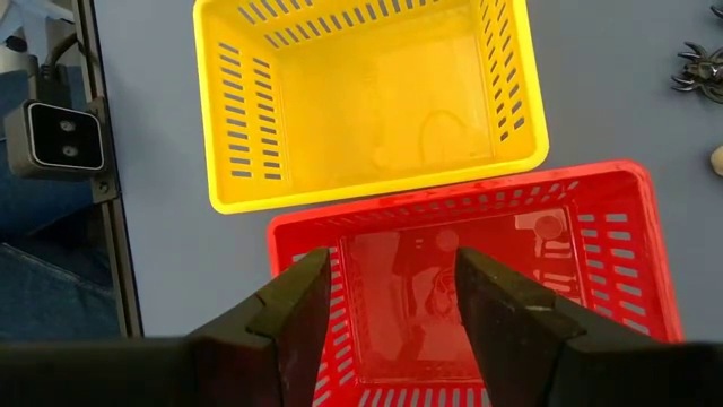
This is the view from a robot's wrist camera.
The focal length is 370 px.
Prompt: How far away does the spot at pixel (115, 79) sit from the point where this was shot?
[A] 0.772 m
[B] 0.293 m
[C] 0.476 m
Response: B

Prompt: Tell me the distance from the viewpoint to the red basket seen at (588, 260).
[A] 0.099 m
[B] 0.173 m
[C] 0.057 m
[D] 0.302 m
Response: B

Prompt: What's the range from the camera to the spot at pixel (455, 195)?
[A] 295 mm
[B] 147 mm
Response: B

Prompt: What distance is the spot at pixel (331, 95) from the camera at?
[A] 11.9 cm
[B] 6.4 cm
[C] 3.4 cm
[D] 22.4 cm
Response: D

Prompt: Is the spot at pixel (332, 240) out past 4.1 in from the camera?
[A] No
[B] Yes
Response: B

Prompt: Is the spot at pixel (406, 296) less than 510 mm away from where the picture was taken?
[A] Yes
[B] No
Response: A

